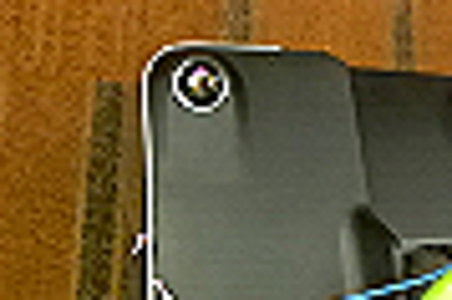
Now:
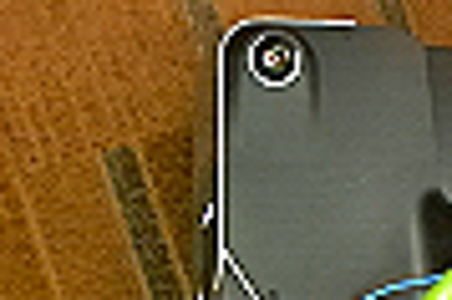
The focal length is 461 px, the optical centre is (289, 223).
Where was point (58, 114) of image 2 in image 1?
[71, 30]
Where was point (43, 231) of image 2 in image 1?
[6, 124]
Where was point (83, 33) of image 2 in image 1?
out of view
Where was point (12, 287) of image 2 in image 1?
out of view
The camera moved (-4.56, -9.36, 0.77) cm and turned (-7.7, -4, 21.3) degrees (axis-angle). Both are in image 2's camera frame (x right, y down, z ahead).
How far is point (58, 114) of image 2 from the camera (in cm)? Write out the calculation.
In image 1: (71, 30)
Lens distortion: small
Corrected for the turn = (71, 30) rotated by (7.7, 4, -21.3) degrees = (31, 54)
Parallax in y = 54 - 114 = -60 px
Pixels from centre = 54 - 223 = -169 px
Depth = (focal length * move down - pixels from centre * move ahead) / parallax = (461 * (-9.36) - (-169) * 0.77) / (-60) = (-4314.96 - (-130.13)) / (-60) = -4184.83 / (-60) = 69.7 cm
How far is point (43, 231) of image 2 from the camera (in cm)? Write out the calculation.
In image 1: (6, 124)
Lens distortion: small
Corrected for the turn = (6, 124) rotated by (7.7, 4, -21.3) degrees = (15, 168)
Parallax in y = 168 - 231 = -63 px
Pixels from centre = 168 - 223 = -55 px
Depth = (focal length * move down - pixels from centre * move ahead) / parallax = (461 * (-9.36) - (-55) * 0.77) / (-63) = (-4314.96 - (-42.35)) / (-63) = -4272.61 / (-63) = 67.8 cm
